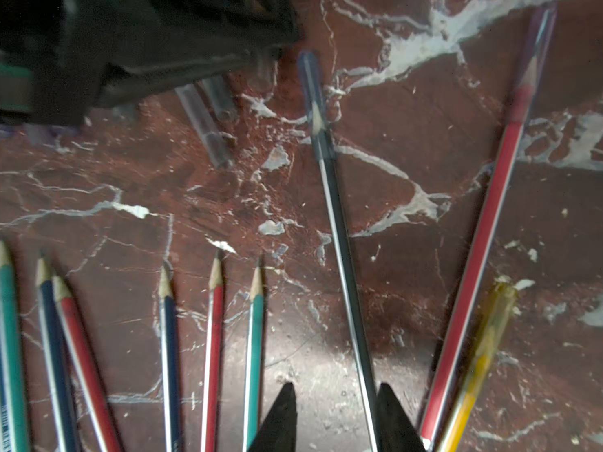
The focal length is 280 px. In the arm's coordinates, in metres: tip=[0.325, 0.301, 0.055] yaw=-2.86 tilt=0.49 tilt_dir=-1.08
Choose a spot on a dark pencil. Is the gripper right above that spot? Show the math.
Dark pencil: pixel (339, 237)
Spot straight below the gripper: (345, 353)
Gap right in the image ≈ -0.002 m
Gap up in the image ≈ 0.053 m
Image right, in the arm's axes = (cos(yaw), sin(yaw)) = (cos(-2.86), sin(-2.86)) = (-0.961, -0.278)
Image up, in the arm's axes = (-sin(yaw), cos(yaw)) = (0.278, -0.961)
Move = gap right × image right + gap up × image up = -0.002 × (-0.961, -0.278) + 0.053 × (0.278, -0.961) = (0.017, -0.050) m
Goal = tip + move = (0.325, 0.301) + (0.017, -0.050) = (0.342, 0.251) m
Length of the move = √(0.017² + (-0.050)²) = 0.053 m
Lined up (within 0.02 m)? 0.053 ≥ 0.02, so no
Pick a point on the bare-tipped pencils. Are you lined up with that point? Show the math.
Bare-tipped pencils: pixel (212, 339)
Spot straight below the gripper: (345, 353)
Gap right in the image ≈ -0.066 m
Gap up in the image ≈ 0.005 m
Image right, in the arm's axes = (cos(yaw), sin(yaw)) = (cos(-2.86), sin(-2.86)) = (-0.961, -0.278)
Image up, in the arm's axes = (-sin(yaw), cos(yaw)) = (0.278, -0.961)
Move = gap right × image right + gap up × image up = -0.066 × (-0.961, -0.278) + 0.005 × (0.278, -0.961) = (0.065, 0.014) m
Goal = tip + move = (0.325, 0.301) + (0.065, 0.014) = (0.390, 0.315) m
Length of the move = √(0.065² + 0.014²) = 0.066 m
Lined up (within 0.02 m)? 0.066 ≥ 0.02, so no
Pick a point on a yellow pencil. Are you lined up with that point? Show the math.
Yellow pencil: pixel (478, 360)
Spot straight below the gripper: (345, 353)
Gap right in the image ≈ 0.060 m
Gap up in the image ≈ 0.002 m
Image right, in the arm's axes = (cos(yaw), sin(yaw)) = (cos(-2.86), sin(-2.86)) = (-0.961, -0.278)
Image up, in the arm's axes = (-sin(yaw), cos(yaw)) = (0.278, -0.961)
Move = gap right × image right + gap up × image up = 0.060 × (-0.961, -0.278) + 0.002 × (0.278, -0.961) = (-0.057, -0.019) m
Goal = tip + move = (0.325, 0.301) + (-0.057, -0.019) = (0.268, 0.282) m
Length of the move = √((-0.057)² + (-0.019)²) = 0.060 m
Lined up (within 0.02 m)? 0.060 ≥ 0.02, so no
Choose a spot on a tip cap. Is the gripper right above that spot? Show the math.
Tip cap: pixel (310, 85)
Spot straight below the gripper: (345, 353)
Gap right in the image ≈ -0.017 m
Gap up in the image ≈ 0.119 m
Image right, in the arm's axes = (cos(yaw), sin(yaw)) = (cos(-2.86), sin(-2.86)) = (-0.961, -0.278)
Image up, in the arm's axes = (-sin(yaw), cos(yaw)) = (0.278, -0.961)
Move = gap right × image right + gap up × image up = -0.017 × (-0.961, -0.278) + 0.119 × (0.278, -0.961) = (0.049, -0.110) m
Goal = tip + move = (0.325, 0.301) + (0.049, -0.110) = (0.374, 0.191) m
Length of the move = √(0.049² + (-0.110)²) = 0.120 m
Lined up (within 0.02 m)? 0.120 ≥ 0.02, so no
